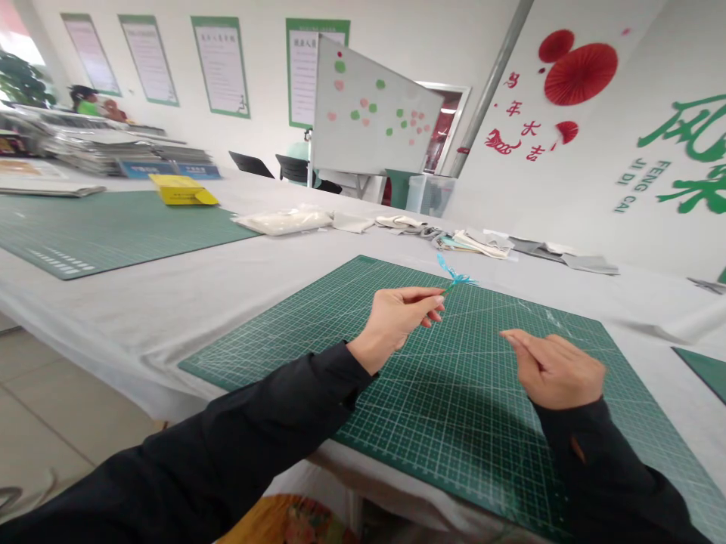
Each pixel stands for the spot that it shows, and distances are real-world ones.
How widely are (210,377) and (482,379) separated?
1.117ft

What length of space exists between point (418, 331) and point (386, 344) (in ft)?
0.547

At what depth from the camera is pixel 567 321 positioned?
1.482 feet

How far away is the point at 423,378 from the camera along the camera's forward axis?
30.4cm

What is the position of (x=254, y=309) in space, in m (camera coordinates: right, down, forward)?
(-0.175, 0.083, 0.419)

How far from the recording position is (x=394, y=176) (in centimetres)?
241.7

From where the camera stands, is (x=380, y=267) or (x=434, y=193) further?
(x=434, y=193)

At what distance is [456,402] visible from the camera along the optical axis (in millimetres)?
273

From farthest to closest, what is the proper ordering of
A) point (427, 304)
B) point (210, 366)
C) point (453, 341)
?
point (453, 341) > point (210, 366) > point (427, 304)

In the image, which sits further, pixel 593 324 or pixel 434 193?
pixel 434 193

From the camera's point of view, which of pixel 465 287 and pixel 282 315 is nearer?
pixel 282 315

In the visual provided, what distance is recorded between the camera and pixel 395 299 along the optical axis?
0.899ft

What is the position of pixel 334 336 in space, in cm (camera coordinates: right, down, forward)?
(-4.1, 13.1, 36.9)

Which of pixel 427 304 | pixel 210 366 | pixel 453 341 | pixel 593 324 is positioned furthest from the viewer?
pixel 593 324

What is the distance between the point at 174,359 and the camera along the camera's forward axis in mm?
324

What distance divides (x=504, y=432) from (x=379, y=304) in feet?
0.769

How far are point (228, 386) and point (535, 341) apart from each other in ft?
1.131

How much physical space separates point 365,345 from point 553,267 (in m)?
0.867

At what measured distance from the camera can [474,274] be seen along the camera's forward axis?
63.1cm

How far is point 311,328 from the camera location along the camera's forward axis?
38.4 centimetres

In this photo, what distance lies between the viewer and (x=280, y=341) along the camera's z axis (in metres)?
0.355

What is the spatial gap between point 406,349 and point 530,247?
904 mm

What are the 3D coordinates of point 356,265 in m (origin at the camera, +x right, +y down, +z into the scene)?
(-0.013, -0.020, 0.590)
